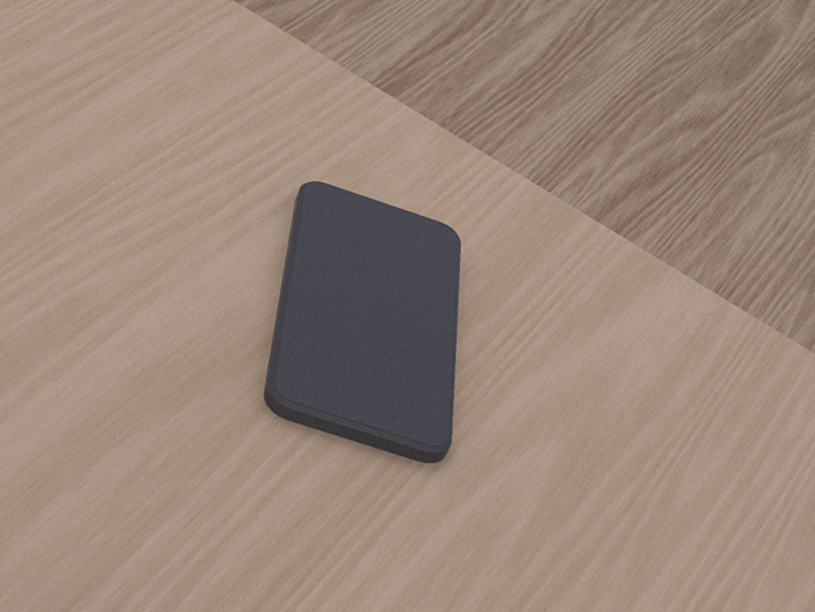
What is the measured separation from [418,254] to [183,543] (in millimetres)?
198

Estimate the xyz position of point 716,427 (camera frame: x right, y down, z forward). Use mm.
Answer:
(121, 48, 822)

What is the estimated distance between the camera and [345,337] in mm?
767

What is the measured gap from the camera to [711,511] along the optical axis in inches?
30.69

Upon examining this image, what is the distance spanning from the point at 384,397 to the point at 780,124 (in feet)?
7.67

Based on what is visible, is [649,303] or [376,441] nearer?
[376,441]

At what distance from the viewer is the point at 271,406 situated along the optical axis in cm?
73.0

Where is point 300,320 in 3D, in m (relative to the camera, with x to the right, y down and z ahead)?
(-0.039, 0.005, 0.765)

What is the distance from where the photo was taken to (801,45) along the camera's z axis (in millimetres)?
3232

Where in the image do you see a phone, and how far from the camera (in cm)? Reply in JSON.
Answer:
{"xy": [367, 324], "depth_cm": 77.7}

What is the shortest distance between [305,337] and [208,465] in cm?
7.7

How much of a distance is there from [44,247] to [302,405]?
4.45 inches

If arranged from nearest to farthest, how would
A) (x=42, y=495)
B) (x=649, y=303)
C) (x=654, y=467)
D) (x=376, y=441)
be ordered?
(x=42, y=495) < (x=376, y=441) < (x=654, y=467) < (x=649, y=303)

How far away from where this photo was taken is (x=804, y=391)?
34.01 inches

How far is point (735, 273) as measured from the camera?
2.65 meters

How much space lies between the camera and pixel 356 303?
785 mm

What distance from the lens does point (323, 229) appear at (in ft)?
2.67
